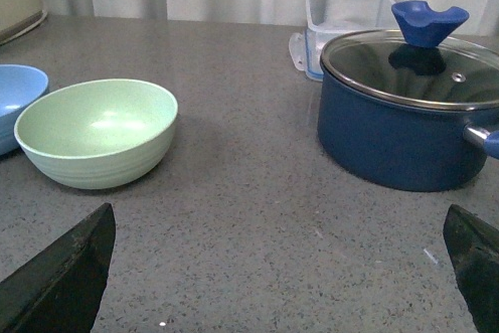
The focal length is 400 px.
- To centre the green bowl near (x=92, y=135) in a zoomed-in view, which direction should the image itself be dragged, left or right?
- Right.
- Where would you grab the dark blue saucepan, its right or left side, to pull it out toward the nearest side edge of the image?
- Right.
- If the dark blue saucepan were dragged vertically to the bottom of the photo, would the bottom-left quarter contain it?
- No.
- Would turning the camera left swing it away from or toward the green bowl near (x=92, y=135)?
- Toward.
